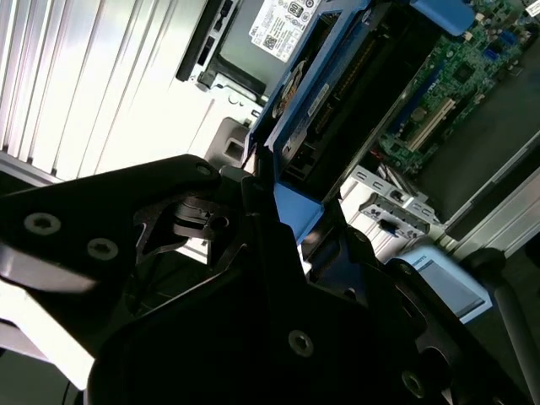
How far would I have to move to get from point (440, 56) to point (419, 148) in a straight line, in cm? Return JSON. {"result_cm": 12.6}
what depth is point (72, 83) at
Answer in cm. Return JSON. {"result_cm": 48.1}
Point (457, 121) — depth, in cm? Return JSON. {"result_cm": 47.3}
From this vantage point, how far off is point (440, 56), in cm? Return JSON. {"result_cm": 43.3}
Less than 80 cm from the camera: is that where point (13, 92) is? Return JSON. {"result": true}
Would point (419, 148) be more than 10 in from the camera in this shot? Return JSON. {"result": true}
